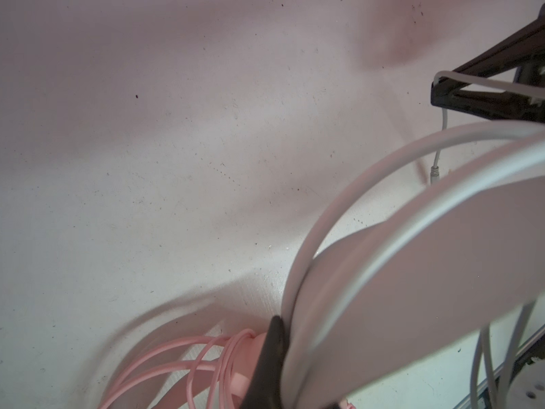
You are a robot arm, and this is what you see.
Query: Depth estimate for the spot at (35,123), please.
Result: 19.3 cm
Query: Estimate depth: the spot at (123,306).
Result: 21.7 cm
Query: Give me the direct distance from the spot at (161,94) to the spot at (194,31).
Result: 6.4 cm
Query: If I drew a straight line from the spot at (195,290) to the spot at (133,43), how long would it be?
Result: 21.6 cm
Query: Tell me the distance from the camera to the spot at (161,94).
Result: 21.3 cm
